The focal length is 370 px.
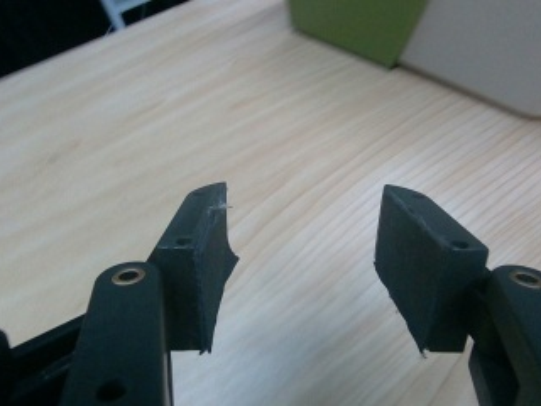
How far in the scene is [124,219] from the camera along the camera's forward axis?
0.708 feet

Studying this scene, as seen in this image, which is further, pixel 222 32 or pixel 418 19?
pixel 222 32

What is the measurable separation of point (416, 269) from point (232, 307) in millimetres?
101

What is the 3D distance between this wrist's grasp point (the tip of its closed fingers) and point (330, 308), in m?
0.06

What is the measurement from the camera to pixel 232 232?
193 millimetres

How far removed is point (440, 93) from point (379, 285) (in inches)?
5.69

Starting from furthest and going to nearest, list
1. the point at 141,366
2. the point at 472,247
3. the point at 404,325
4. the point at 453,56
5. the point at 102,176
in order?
the point at 102,176
the point at 453,56
the point at 404,325
the point at 472,247
the point at 141,366

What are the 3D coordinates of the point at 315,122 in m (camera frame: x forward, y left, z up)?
(0.240, -0.029, 0.053)

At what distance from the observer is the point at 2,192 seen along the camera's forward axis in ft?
0.85

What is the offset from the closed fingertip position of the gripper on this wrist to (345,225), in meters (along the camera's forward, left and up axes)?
(0.069, -0.028, -0.004)

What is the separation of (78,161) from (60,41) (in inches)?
74.25

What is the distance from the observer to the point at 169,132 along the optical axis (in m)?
0.27

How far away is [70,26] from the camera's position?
1746mm

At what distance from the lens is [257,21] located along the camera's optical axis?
0.37 metres

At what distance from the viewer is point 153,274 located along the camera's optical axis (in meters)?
0.07

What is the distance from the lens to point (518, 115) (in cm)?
20.8

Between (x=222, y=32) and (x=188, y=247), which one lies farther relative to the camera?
(x=222, y=32)

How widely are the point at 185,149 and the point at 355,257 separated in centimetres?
14.0

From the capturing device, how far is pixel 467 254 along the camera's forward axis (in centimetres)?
7.1

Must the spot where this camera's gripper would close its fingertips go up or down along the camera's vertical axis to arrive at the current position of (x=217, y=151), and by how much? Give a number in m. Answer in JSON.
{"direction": "up", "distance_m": 0.041}

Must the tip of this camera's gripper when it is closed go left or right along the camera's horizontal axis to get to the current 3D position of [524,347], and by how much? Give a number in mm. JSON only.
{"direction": "right", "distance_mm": 28}

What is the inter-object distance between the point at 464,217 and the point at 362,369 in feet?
0.28

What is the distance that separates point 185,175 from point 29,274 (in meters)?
0.10

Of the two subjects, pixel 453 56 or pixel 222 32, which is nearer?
pixel 453 56

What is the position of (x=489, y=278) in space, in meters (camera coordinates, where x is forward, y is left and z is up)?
(0.071, -0.043, -0.015)

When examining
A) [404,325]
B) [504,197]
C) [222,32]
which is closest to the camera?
[404,325]

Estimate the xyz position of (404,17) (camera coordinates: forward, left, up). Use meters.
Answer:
(0.226, -0.083, 0.115)
